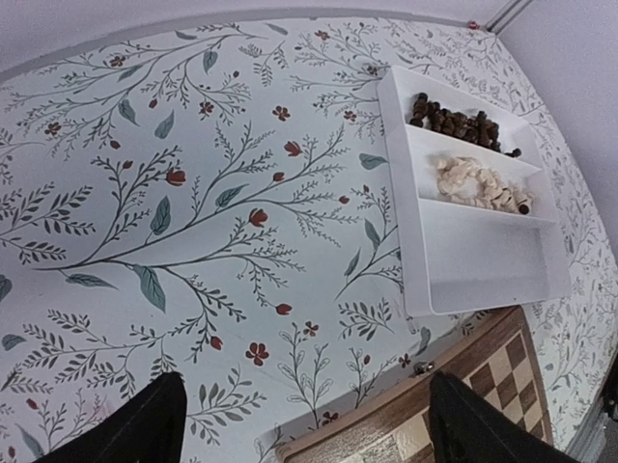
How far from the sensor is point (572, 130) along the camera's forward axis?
0.532 metres

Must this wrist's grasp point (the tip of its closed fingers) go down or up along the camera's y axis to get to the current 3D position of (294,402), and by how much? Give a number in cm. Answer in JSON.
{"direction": "down", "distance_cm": 8.1}

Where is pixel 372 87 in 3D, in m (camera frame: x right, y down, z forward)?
(0.076, -0.161, 0.352)

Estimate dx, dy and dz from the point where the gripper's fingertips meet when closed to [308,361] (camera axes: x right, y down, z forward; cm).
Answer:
(0.2, 5.1, 14.4)

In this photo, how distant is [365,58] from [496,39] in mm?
448

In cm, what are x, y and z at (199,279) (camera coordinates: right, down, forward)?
(-7.8, 3.8, 23.0)

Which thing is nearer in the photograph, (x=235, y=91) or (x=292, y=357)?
(x=292, y=357)

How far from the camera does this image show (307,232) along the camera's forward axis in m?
0.270

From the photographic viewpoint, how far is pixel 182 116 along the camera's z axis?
10.42 inches

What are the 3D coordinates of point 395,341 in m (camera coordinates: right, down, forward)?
(0.077, 0.100, 0.267)

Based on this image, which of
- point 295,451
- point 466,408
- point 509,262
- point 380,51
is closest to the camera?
point 466,408

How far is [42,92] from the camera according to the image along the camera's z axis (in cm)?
22.3

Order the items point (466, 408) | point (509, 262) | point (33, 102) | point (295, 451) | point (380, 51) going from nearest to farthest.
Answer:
point (466, 408) → point (295, 451) → point (33, 102) → point (509, 262) → point (380, 51)

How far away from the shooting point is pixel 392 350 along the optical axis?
263 mm

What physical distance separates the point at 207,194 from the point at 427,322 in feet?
0.737

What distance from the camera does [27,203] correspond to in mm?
197

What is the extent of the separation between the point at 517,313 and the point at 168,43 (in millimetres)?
462

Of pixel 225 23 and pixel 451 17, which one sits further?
pixel 451 17

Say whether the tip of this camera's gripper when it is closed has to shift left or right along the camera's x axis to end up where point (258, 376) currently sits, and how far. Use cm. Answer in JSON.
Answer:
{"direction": "left", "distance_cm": 3.5}

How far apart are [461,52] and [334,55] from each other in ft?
0.905

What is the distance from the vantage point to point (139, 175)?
0.777ft

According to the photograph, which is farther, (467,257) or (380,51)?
(380,51)

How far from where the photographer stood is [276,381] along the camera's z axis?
226mm

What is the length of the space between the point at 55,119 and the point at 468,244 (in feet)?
1.400

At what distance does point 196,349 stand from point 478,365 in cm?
24.6

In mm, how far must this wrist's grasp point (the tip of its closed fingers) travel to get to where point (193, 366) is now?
149

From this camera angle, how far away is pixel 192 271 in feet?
0.757
